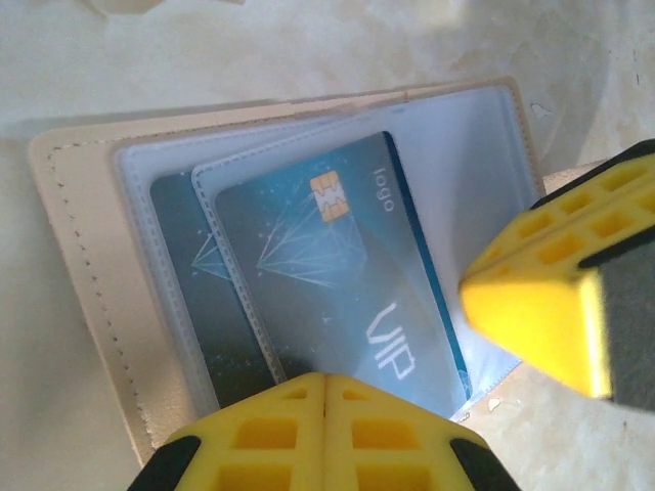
### Give the 3D distance separating the spot at column 89, row 98 and the darker card near column 189, row 266. (in millimetres) Roughly is fine. Return JSON.
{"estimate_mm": 41}

### So how far is the spot at column 49, row 281 from the blue credit card marked VIP near column 338, row 276, in millimetres? Roughly is fine. Return JSON.
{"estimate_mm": 63}

### Quick one: depth of the spot at column 219, row 241, in millimetres? Roughly is fine. Return JSON.
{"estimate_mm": 90}

### What's the distance from my viewpoint to the darker card near column 189, row 266, in millimetres? Roughly is fine. Return JSON.
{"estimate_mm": 87}

### How distant is the spot at column 507, row 216 from the spot at column 568, row 138, in millimetres? Roughly is fine. Return JSON.
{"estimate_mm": 71}

### The blue credit card marked VIP near column 338, row 276 is it farther from camera than the spot at column 114, row 234? Return JSON.
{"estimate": true}

### Can you tell how far the spot at column 89, row 98 is from the camera, in millimetres? Roughly is fine. Return JSON.
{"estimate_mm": 84}

### So is the spot at column 49, row 281 further from the camera than 100 millimetres, would you say? Return JSON.
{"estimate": false}

